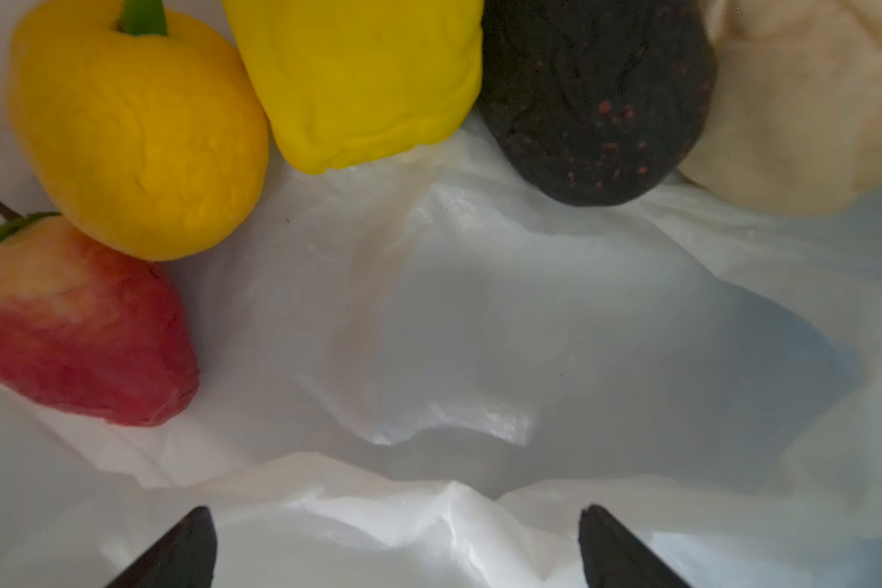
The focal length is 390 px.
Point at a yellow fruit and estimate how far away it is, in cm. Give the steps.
Position in the image: (361, 48)
Edges: (249, 73), (480, 73)
Span in pixels = 480 - 249 = 231 px
Real span ~ 5.9 cm
Distance = focal length * real span / span in pixels = 390 * 5.9 / 231 = 10.0 cm
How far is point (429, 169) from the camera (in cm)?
14.5
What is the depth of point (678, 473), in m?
0.152
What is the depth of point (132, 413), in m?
0.133
